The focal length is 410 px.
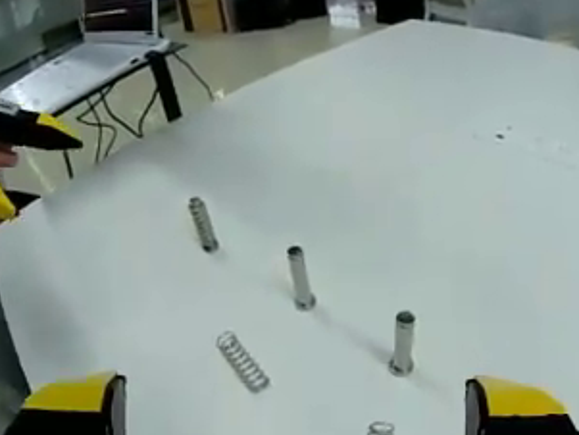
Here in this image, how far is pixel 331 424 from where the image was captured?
0.24m

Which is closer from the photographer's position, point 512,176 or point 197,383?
point 197,383

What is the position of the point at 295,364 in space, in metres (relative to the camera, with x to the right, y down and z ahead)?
(0.004, 0.106, 0.281)

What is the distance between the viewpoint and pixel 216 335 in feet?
1.02

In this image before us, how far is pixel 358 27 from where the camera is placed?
4130 millimetres

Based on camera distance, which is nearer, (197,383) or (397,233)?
(197,383)

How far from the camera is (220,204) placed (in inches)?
18.01

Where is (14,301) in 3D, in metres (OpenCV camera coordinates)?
(-0.306, 0.096, 0.374)

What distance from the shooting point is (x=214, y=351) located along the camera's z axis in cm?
30.1

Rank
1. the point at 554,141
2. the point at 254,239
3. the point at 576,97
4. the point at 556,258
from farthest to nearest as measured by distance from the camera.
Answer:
1. the point at 576,97
2. the point at 554,141
3. the point at 254,239
4. the point at 556,258

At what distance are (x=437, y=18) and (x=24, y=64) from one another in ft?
17.51

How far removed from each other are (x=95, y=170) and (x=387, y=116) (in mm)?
457

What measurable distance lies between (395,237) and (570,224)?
18.4cm

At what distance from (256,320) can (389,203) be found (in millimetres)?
187

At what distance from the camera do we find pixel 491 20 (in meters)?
1.05

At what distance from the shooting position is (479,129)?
50.4cm

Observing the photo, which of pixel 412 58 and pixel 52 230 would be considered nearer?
pixel 52 230

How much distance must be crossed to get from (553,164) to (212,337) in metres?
0.42

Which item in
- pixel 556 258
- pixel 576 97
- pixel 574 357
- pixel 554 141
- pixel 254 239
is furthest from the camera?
pixel 576 97

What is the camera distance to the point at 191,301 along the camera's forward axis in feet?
1.13

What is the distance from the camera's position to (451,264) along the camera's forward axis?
0.33 metres

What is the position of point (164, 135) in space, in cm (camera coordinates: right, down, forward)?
(-20.7, -13.5, 64.3)

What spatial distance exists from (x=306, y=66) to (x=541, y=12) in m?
0.82
